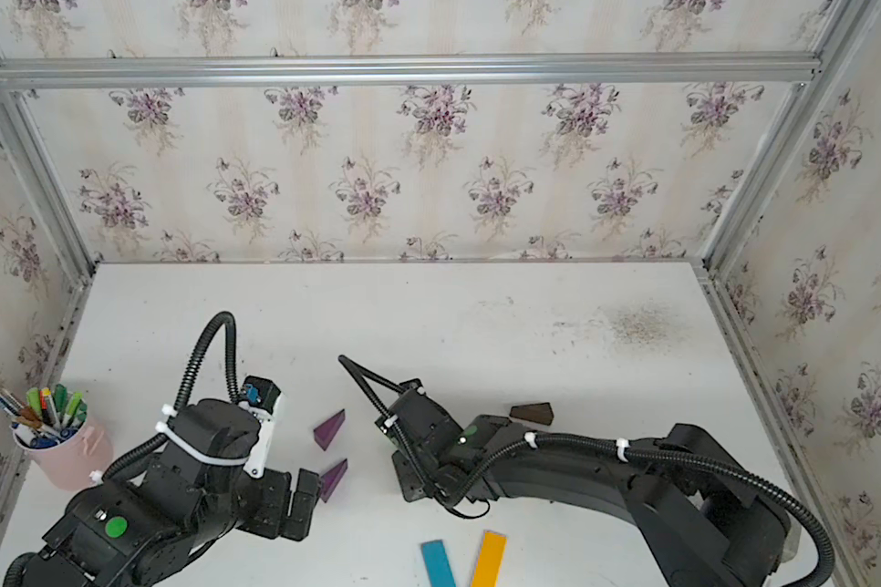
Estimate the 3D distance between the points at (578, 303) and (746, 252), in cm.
32.7
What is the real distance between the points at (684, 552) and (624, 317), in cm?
71.2
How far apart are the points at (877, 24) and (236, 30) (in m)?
0.876
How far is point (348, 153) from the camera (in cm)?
110.4
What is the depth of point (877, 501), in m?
0.911
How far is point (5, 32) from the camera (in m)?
0.924
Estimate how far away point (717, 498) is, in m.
0.533
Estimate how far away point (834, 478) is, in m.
0.991
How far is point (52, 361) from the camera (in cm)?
113.6
